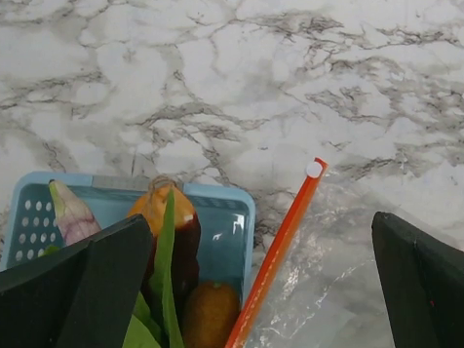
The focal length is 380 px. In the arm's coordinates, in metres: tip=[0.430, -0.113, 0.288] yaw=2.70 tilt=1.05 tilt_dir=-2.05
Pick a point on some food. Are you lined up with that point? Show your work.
Food: at (212, 312)
Where the gripper would land if lowered straight down: (256, 235)
Offset right in the picture ≈ -0.038 m
Offset up in the picture ≈ -0.063 m
Picture right, in the arm's axes = (cos(yaw), sin(yaw)) = (cos(2.70), sin(2.70)) = (-0.904, 0.427)
Picture up, in the arm's axes = (-sin(yaw), cos(yaw)) = (-0.427, -0.904)
Move = offset right · picture right + offset up · picture up = -0.038 · (-0.904, 0.427) + (-0.063) · (-0.427, -0.904) = (0.061, 0.041) m
New position = tip + move = (0.430, -0.113) + (0.061, 0.041) = (0.491, -0.072) m
Length of the move = √(0.061² + 0.041²) = 0.073 m
Lined up (within 0.02 m)? 0.073 ≥ 0.02, so no
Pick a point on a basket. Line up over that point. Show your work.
Basket: at (231, 251)
Where the gripper would land if lowered straight down: (256, 235)
Offset right in the picture ≈ -0.028 m
Offset up in the picture ≈ -0.016 m
Picture right, in the arm's axes = (cos(yaw), sin(yaw)) = (cos(2.70), sin(2.70)) = (-0.904, 0.427)
Picture up, in the arm's axes = (-sin(yaw), cos(yaw)) = (-0.427, -0.904)
Move = offset right · picture right + offset up · picture up = -0.028 · (-0.904, 0.427) + (-0.016) · (-0.427, -0.904) = (0.032, 0.003) m
New position = tip + move = (0.430, -0.113) + (0.032, 0.003) = (0.462, -0.110) m
Length of the move = √(0.032² + 0.003²) = 0.032 m
Lined up already (within 0.02 m)? 0.032 ≥ 0.02, so no
